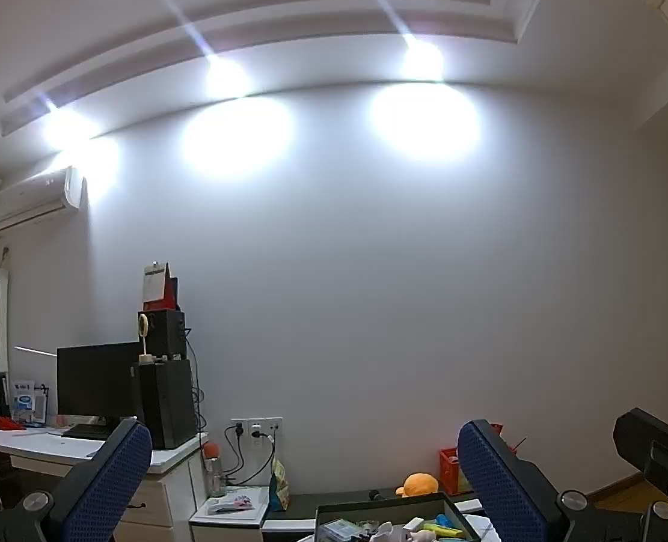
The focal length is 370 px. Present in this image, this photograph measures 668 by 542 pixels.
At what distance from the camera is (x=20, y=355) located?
167.8cm

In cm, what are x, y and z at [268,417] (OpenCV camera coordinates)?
(-30.1, 67.9, 161.1)

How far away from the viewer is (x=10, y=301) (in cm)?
175.5

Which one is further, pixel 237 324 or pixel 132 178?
pixel 132 178

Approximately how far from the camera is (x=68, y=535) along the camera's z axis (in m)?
0.051

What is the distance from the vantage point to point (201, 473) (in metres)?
1.386

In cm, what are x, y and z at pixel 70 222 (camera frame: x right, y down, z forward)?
(-160.7, -35.1, 185.4)

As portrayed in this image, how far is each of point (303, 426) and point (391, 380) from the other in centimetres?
46.1

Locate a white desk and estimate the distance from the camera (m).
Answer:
[70, 448], 1.162 m

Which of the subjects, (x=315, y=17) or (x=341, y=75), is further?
(x=341, y=75)

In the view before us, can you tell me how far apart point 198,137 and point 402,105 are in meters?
1.181

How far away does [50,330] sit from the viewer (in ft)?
5.611

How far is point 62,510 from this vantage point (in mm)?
55

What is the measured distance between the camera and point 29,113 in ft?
5.139

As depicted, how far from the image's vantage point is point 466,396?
5.364 ft

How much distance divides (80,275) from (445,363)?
204.3 cm

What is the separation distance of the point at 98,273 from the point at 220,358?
2.926 feet

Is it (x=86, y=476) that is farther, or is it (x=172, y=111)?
(x=172, y=111)
